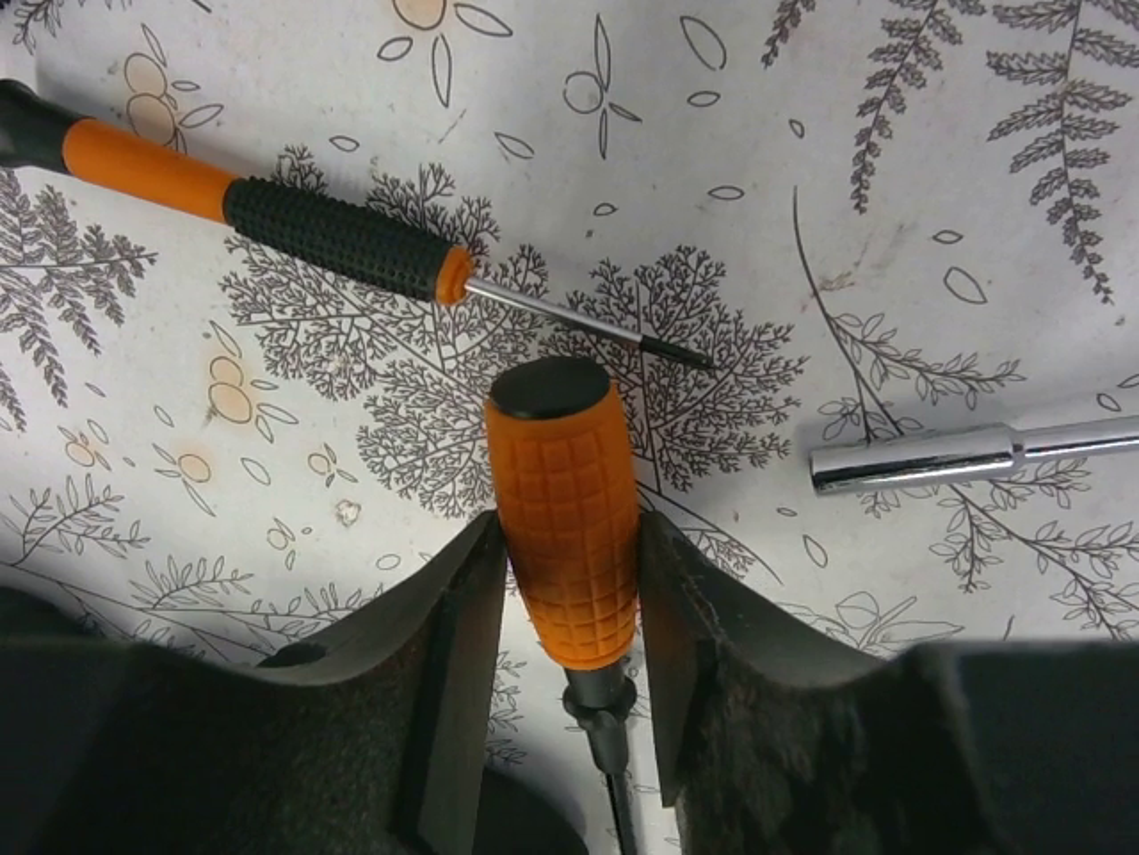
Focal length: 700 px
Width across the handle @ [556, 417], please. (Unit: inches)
Approx. 1.0 in.

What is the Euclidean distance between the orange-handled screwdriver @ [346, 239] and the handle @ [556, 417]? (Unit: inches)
Approx. 2.0 in.

